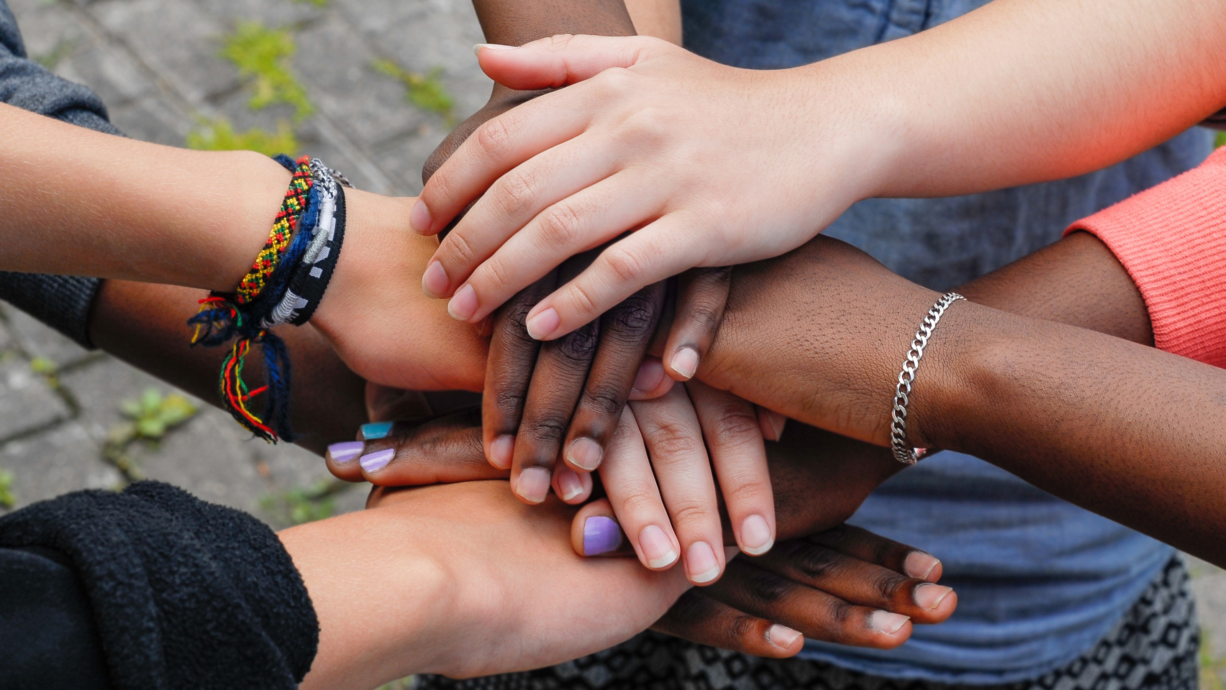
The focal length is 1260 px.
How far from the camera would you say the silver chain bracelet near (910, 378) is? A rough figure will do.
roughly 44 cm
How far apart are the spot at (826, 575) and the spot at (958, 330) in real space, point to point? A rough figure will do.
roughly 11 cm
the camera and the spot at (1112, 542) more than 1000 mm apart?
no
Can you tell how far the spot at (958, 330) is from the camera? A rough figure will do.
roughly 44 cm
